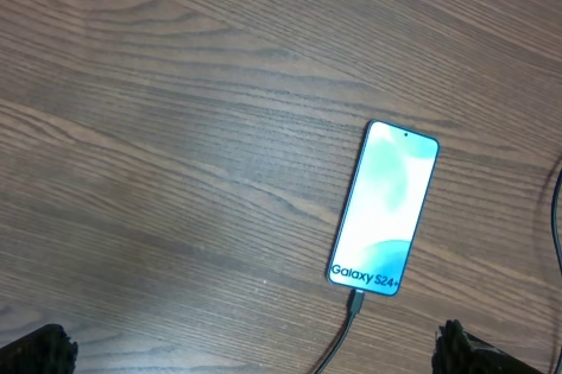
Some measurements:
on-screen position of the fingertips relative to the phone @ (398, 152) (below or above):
below
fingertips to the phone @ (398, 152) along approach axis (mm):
278
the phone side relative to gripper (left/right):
right
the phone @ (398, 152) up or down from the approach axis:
down
